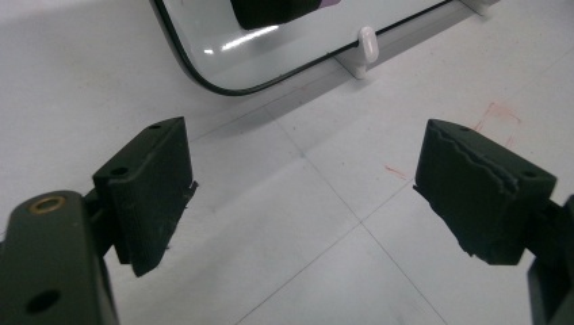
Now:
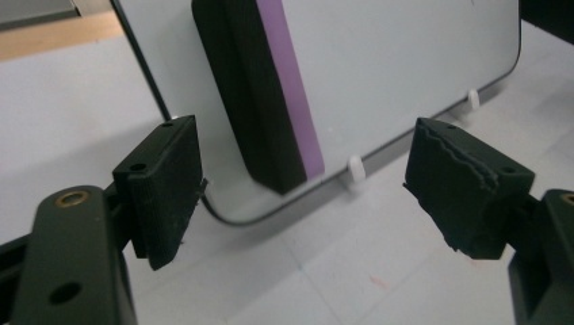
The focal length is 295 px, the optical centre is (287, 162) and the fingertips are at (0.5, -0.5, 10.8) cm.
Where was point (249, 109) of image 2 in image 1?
out of view
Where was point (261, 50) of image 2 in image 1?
out of view
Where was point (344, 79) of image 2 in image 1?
out of view
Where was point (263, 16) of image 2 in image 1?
out of view
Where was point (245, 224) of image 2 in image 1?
[236, 94]
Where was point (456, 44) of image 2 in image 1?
out of view
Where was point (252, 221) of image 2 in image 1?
[244, 92]
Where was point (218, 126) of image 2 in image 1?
out of view
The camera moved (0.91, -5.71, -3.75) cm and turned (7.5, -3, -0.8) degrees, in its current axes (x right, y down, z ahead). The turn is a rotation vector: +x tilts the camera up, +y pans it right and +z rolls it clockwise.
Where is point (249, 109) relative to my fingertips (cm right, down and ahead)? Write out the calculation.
In image 1: out of view, so can't triangulate
Depth ~ 15.0 cm
Right of the camera = (x - centre x) * depth / focal length = (249 - 287) * 15.0 / 295 = -1.9 cm
Down from the camera = (y - centre y) * depth / focal length = (109 - 162) * 15.0 / 295 = -2.7 cm
Offset = (right, down, depth) - fingertips = (-1.9, -2.7, 15.0) - (0.5, -0.5, 10.8) = (-2.4, -2.2, 4.2) cm
If I closed now, would that point be between the fingertips? no
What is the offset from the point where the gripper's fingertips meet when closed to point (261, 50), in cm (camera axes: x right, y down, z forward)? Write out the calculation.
In image 1: out of view, so can't triangulate
Depth ~ 13.7 cm
Right of the camera = (x - centre x) * depth / focal length = (261 - 287) * 13.7 / 295 = -1.2 cm
Down from the camera = (y - centre y) * depth / focal length = (50 - 162) * 13.7 / 295 = -5.2 cm
Offset = (right, down, depth) - fingertips = (-1.2, -5.2, 13.7) - (0.5, -0.5, 10.8) = (-1.7, -4.7, 2.9) cm
If I closed now, would that point be between the fingertips? no
